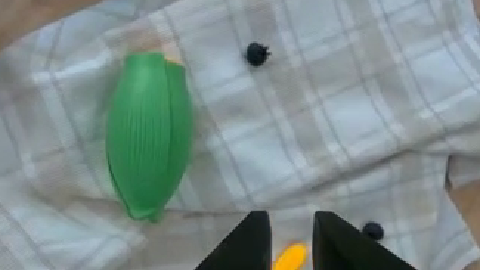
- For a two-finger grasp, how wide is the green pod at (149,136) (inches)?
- I'd say 1.7 inches.
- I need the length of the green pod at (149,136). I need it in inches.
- My estimate is 3.5 inches.
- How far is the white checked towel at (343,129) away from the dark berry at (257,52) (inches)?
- ~3.2 inches
